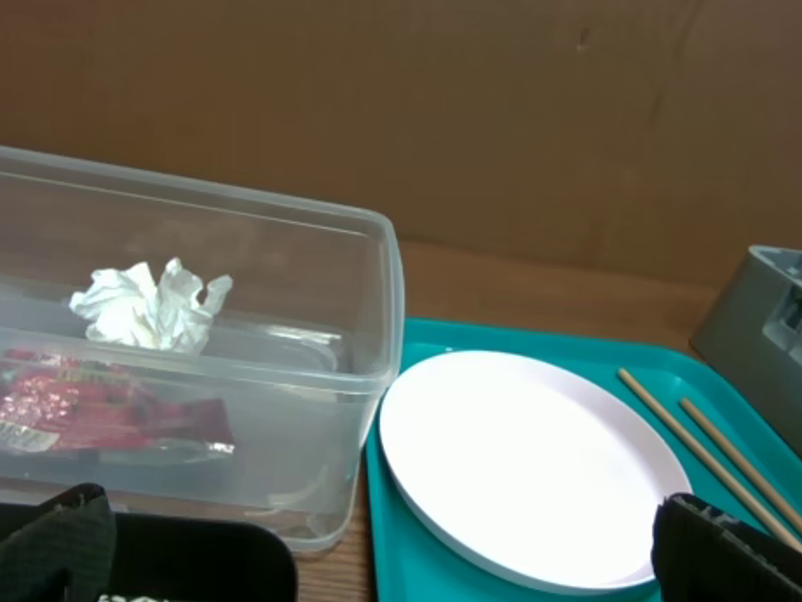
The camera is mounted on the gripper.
Measured left/right from the fingertips, the white plate at pixel [537, 472] sits 0.090 m right.
The red wrapper at pixel [65, 403] lies roughly 0.207 m from the fingertips.
Centering the tool tip on the white tissue wad at pixel [147, 314] calls for a sideways translation of 0.140 m left.
Looking down the gripper's axis, the fingertips are behind the white tissue wad at pixel [147, 314] by 0.225 m.
The white plate at pixel [537, 472] lies ahead of the gripper tips, along the gripper axis, by 0.193 m.
